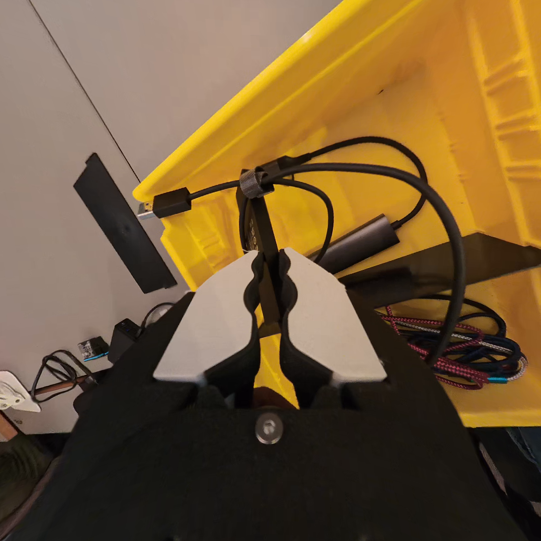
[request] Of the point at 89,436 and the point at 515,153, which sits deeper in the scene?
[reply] point at 515,153
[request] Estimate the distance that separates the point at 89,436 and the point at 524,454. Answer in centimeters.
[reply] 59.5
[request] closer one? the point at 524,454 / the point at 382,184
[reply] point at 382,184
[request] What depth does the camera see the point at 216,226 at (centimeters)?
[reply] 20.7
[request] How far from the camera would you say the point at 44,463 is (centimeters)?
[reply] 121.2
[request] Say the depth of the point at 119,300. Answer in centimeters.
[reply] 38.9
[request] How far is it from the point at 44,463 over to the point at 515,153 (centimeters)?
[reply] 204.3
